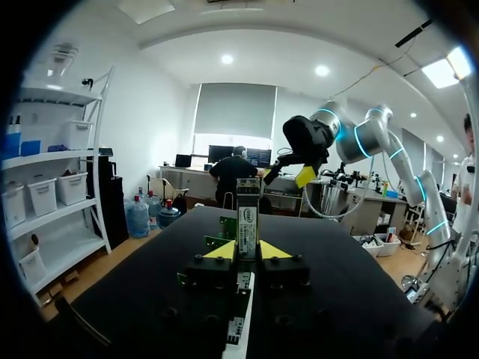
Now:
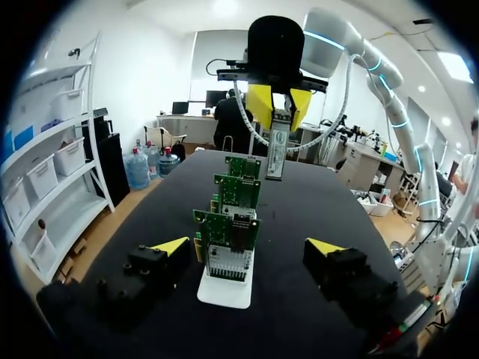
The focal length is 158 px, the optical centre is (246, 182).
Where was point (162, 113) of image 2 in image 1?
[165, 164]
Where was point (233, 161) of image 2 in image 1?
[228, 221]
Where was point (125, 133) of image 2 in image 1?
[128, 179]
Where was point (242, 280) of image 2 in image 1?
[235, 343]
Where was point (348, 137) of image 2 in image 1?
[348, 184]
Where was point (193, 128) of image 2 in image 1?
[195, 182]
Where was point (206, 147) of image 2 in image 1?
[206, 203]
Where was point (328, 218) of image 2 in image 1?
[333, 271]
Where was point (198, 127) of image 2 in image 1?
[200, 182]
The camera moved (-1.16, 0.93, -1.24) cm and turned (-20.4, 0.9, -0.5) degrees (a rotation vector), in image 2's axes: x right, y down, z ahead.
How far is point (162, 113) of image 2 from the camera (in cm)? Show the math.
Same point in image 1: (165, 164)
Lens distortion: too large to triangulate
Estimated depth ≈ 235.6 cm
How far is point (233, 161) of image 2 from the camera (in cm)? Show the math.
Same point in image 1: (228, 221)
Lens distortion: small
Corrected for the turn = (228, 221) rotated by (20.4, -0.9, 0.5) degrees = (226, 164)
Shift in x = 226 − 233 = -7 px, too small to triangulate
Estimated depth ≈ 27.7 cm
